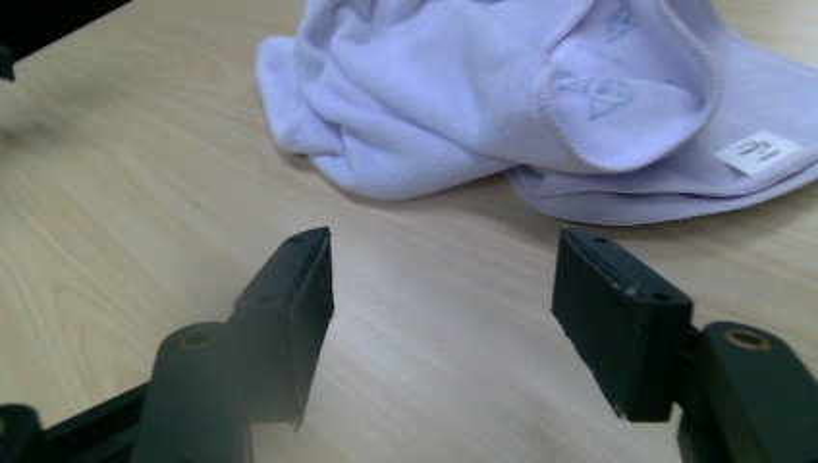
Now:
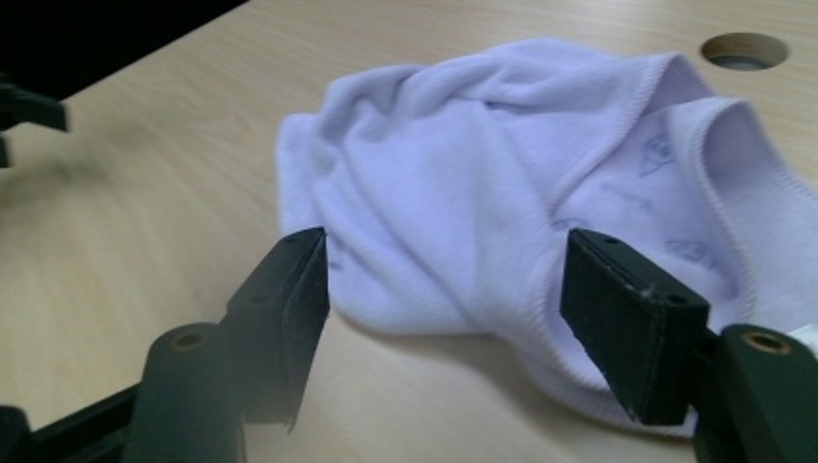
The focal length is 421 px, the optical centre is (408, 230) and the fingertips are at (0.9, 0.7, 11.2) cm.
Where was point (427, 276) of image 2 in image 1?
[430, 133]
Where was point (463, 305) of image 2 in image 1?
[470, 145]
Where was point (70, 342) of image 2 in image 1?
[65, 266]
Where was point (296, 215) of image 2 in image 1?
[288, 121]
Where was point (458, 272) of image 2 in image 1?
[461, 120]
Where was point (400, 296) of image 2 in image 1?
[406, 159]
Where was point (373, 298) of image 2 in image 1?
[379, 165]
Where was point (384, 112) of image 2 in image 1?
[365, 20]
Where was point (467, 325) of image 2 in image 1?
[477, 159]
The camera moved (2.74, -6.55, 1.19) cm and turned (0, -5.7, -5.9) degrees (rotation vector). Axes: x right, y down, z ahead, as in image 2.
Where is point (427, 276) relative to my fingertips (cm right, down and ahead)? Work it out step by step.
Same point in image 1: (430, 133)
Lens distortion: small
Without the rotation = (430, 133) rotated by (0, 5.7, 5.9) degrees = (482, 137)
Shift in y = 137 - 276 = -139 px
Pixels from centre = 137 - 230 = -93 px
Depth = (focal length · move down - pixels from centre · move ahead) / shift = (421 · (-6.55) - (-93) · 1.19) / (-139) = (-2757.55 - (-110.67)) / (-139) = -2646.88 / (-139) = 19.0 cm
Right of the camera = (x - centre x) · depth / focal length = (427 - 408) · 19.0 / 421 = 0.9 cm
Down from the camera = (y - centre y) · depth / focal length = (276 - 230) · 19.0 / 421 = 2.1 cm
From the fingertips = (right, down, depth) - fingertips = (0.9, 2.1, 19.0) - (0.9, 0.7, 11.2) = (0.0, 1.4, 7.8) cm
Between the fingers? no
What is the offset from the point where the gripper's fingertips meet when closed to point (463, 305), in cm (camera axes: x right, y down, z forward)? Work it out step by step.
Same point in image 1: (470, 145)
Lens distortion: small
Without the rotation = (470, 145) rotated by (0, 5.7, 5.9) degrees = (522, 152)
Shift in y = 152 - 305 = -153 px
Pixels from centre = 152 - 230 = -78 px
Depth = (focal length · move down - pixels from centre · move ahead) / shift = (421 · (-6.55) - (-78) · 1.19) / (-153) = (-2757.55 - (-92.82)) / (-153) = -2664.73 / (-153) = 17.4 cm
Right of the camera = (x - centre x) · depth / focal length = (463 - 408) · 17.4 / 421 = 2.3 cm
Down from the camera = (y - centre y) · depth / focal length = (305 - 230) · 17.4 / 421 = 3.1 cm
From the fingertips = (right, down, depth) - fingertips = (2.3, 3.1, 17.4) - (0.9, 0.7, 11.2) = (1.4, 2.4, 6.2) cm
Between the fingers? no
